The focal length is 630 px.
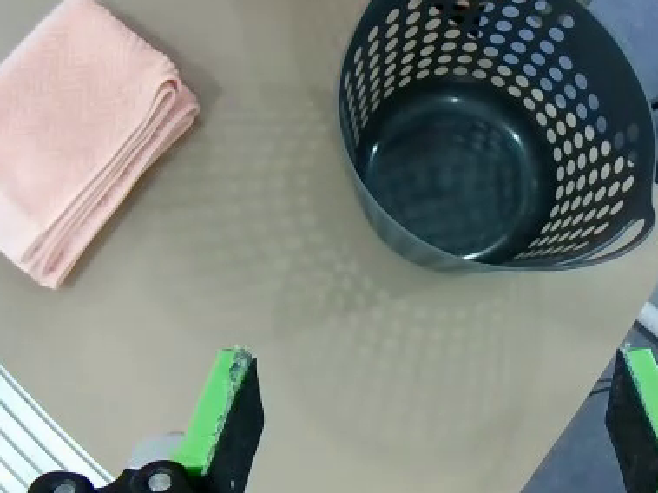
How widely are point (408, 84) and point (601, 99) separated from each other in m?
0.19

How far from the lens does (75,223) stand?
1.902 feet

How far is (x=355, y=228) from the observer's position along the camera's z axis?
61.7 centimetres

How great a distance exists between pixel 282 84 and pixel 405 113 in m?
0.13

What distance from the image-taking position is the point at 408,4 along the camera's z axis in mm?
468

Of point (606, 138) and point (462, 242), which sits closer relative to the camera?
point (606, 138)

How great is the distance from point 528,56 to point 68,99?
0.45 m

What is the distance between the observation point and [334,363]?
0.59 meters

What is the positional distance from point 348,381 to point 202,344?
144mm

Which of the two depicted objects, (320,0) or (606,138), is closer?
(606,138)

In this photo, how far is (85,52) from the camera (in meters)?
0.58

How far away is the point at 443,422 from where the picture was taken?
0.59m

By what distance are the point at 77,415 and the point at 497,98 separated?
53.2 cm

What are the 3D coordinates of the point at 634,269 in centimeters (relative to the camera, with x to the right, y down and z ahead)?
(32.4, 2.9, 61.4)

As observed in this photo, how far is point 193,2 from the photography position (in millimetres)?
654

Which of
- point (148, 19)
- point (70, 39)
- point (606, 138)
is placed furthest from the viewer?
point (148, 19)

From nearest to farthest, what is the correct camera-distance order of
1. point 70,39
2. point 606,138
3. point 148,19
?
point 606,138
point 70,39
point 148,19

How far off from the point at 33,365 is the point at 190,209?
230 mm

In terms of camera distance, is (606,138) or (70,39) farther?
(70,39)

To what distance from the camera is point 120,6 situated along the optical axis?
0.65 metres

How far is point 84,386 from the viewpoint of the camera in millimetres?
586

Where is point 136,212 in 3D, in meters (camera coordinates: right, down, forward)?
(-0.195, -0.032, 0.616)

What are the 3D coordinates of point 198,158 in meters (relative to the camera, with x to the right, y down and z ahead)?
(-0.133, -0.087, 0.626)
